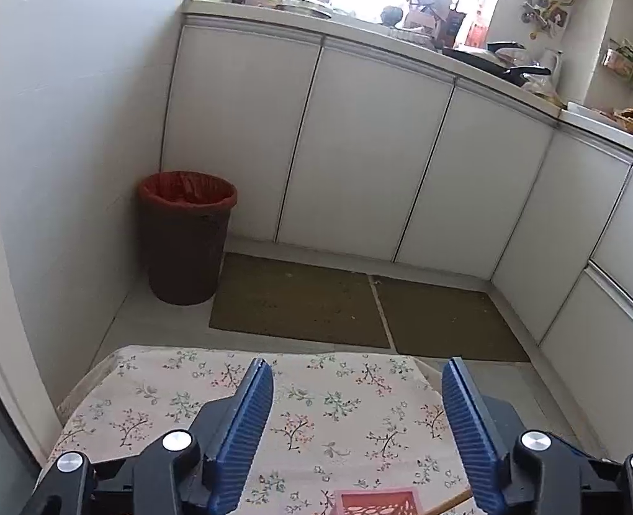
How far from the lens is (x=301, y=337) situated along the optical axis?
1.000 meters

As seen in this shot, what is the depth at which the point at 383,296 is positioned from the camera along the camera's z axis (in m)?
1.256

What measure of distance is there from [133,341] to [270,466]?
0.601 meters

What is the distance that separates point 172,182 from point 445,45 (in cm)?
120.6

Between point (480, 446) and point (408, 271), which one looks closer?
point (480, 446)

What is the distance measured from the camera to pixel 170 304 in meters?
0.994

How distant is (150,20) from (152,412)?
775 mm

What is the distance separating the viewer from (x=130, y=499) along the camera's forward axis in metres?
0.066

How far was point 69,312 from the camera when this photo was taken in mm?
621

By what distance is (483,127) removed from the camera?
3.477 feet

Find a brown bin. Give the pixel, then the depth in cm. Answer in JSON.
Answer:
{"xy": [185, 235], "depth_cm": 88.9}

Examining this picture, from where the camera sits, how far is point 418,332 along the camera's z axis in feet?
3.678

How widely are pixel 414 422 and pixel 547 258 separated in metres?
0.842

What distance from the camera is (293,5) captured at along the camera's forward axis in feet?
4.002

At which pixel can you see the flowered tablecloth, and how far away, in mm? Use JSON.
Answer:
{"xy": [163, 408], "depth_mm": 425}

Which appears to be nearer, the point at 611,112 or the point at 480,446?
the point at 480,446

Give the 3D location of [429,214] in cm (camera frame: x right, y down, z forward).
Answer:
(36.6, -14.2, 120.9)

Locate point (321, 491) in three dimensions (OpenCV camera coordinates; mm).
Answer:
(-1, 262, 375)

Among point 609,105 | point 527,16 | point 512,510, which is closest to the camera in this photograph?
point 512,510
